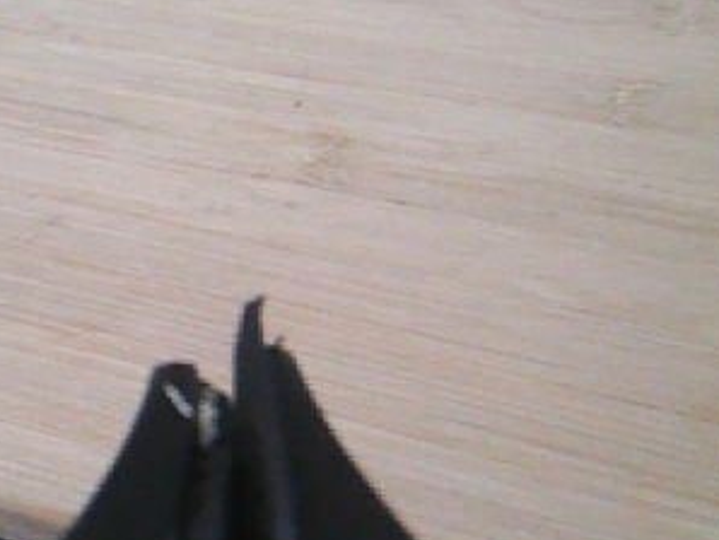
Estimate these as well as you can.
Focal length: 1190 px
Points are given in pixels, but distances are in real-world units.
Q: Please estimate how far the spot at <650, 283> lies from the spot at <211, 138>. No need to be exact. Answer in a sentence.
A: That's roughly 122 mm.
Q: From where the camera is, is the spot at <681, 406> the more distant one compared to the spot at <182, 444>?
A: Yes.
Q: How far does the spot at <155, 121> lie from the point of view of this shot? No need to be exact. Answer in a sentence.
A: It's roughly 336 mm from the lens.
